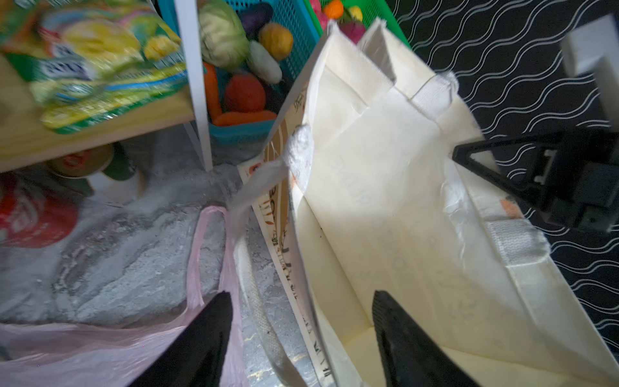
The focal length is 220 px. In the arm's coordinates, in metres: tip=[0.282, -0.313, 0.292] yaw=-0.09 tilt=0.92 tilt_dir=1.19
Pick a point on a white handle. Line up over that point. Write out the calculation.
White handle: at (299, 150)
Spot straight below the gripper: (239, 288)
Gap right in the image ≈ 0.001 m
Gap up in the image ≈ 0.077 m
Image right, in the arm's axes = (cos(yaw), sin(yaw)) = (cos(-0.09), sin(-0.09)) = (0.996, -0.090)
Image up, in the arm's axes = (-sin(yaw), cos(yaw)) = (0.090, 0.996)
Move = gap right × image right + gap up × image up = 0.001 × (0.996, -0.090) + 0.077 × (0.090, 0.996) = (0.008, 0.077) m
New position = tip + move = (0.282, -0.313) + (0.008, 0.077) = (0.290, -0.236) m
Length of the move = √(0.008² + 0.077²) = 0.077 m
Lined up before the move (within 0.02 m)? 0.077 ≥ 0.02, so no
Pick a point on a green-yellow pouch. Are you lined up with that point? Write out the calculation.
Green-yellow pouch: at (100, 60)
Spot straight below the gripper: (239, 288)
Gap right in the image ≈ -0.153 m
Gap up in the image ≈ 0.175 m
Image right, in the arm's axes = (cos(yaw), sin(yaw)) = (cos(-0.09), sin(-0.09)) = (0.996, -0.090)
Image up, in the arm's axes = (-sin(yaw), cos(yaw)) = (0.090, 0.996)
Move = gap right × image right + gap up × image up = -0.153 × (0.996, -0.090) + 0.175 × (0.090, 0.996) = (-0.137, 0.188) m
New position = tip + move = (0.282, -0.313) + (-0.137, 0.188) = (0.145, -0.125) m
Length of the move = √((-0.137)² + 0.188²) = 0.233 m
Lined up (within 0.02 m)? 0.233 ≥ 0.02, so no
